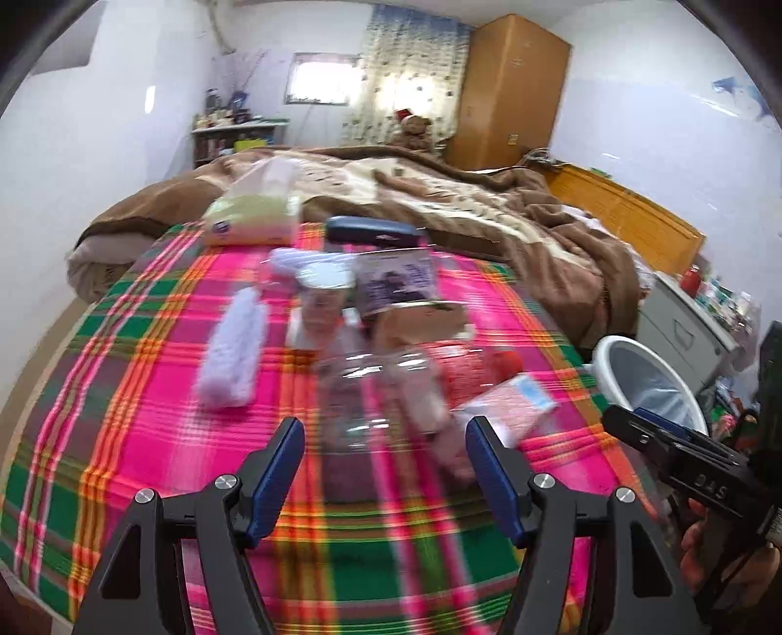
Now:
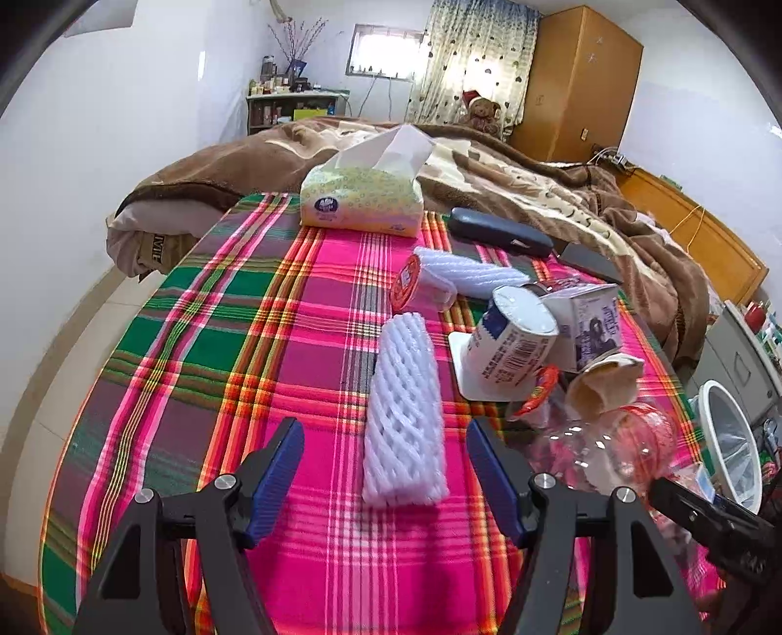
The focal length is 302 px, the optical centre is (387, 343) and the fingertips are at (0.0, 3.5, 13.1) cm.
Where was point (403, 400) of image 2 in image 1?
[225, 336]
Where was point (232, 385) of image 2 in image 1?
[141, 345]
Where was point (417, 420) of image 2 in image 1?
[229, 345]
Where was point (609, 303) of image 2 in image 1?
[416, 262]
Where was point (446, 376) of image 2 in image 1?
[278, 332]
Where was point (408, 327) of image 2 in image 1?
[245, 297]
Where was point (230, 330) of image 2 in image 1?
[146, 316]
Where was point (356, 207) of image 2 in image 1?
[243, 227]
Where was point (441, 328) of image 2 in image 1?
[286, 303]
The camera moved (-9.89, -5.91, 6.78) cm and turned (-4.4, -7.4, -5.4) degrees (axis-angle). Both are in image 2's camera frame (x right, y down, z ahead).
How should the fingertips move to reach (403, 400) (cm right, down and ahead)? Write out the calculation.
Same point in image 1: (225, 336)
Lens distortion: too large to triangulate
Estimated depth: about 14.4 cm
Right of the camera = (x - centre x) * depth / focal length = (403 - 387) * 14.4 / 302 = 0.8 cm
Down from the camera = (y - centre y) * depth / focal length = (400 - 343) * 14.4 / 302 = 2.7 cm
From the fingertips = (right, down, depth) - fingertips = (0.8, 2.7, 14.4) - (0.0, 3.5, 13.1) = (0.8, -0.8, 1.3) cm
If I closed now, would that point be between the fingertips? maybe
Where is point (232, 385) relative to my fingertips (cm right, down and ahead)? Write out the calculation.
Same point in image 1: (141, 345)
Lens distortion: too large to triangulate
Estimated depth: about 16.3 cm
Right of the camera: about -9.3 cm
Down from the camera: about 2.5 cm
From the fingertips = (right, down, depth) - fingertips = (-9.3, 2.5, 16.3) - (0.0, 3.5, 13.1) = (-9.3, -1.0, 3.2) cm
If I closed now, would that point be between the fingertips? no
